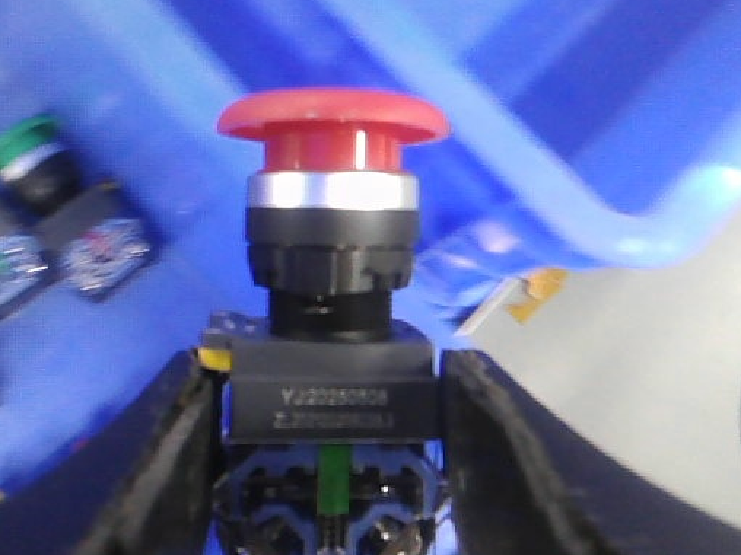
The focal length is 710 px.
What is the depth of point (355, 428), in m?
0.102
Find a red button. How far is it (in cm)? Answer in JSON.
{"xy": [317, 130], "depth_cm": 10.2}
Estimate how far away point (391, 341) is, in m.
0.105
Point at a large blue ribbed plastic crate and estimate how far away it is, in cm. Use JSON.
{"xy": [606, 58], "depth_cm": 40.2}
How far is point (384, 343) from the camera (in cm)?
10.4
